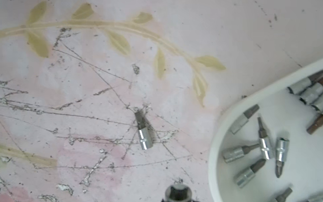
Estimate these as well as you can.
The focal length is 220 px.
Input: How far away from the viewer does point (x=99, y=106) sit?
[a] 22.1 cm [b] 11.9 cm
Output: [a] 22.1 cm
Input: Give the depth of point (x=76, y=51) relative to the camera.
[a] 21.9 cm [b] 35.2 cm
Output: [a] 21.9 cm
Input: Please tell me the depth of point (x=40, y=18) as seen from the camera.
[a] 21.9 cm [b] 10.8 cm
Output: [a] 21.9 cm
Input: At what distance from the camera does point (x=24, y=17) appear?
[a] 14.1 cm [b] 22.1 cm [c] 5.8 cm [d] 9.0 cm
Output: [b] 22.1 cm
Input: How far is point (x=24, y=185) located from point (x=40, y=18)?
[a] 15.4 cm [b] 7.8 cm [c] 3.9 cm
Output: [a] 15.4 cm
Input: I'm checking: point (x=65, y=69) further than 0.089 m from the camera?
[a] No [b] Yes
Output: [b] Yes
